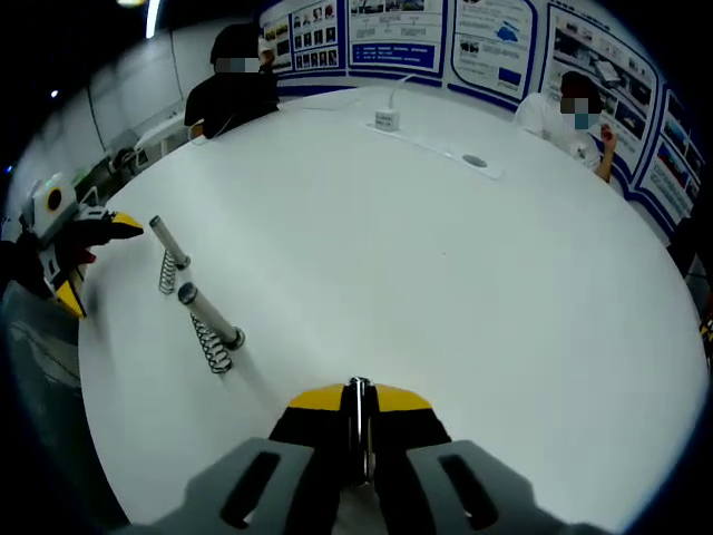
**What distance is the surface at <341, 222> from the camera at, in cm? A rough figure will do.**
Roughly 20 cm

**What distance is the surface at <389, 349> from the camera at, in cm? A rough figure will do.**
Roughly 13 cm

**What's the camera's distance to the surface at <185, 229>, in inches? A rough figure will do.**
Roughly 8 in

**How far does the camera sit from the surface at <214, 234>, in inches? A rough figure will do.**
Roughly 8 in

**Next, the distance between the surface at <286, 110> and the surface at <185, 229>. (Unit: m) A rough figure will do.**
Roughly 0.51 m

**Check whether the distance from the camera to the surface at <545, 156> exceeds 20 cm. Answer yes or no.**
Yes

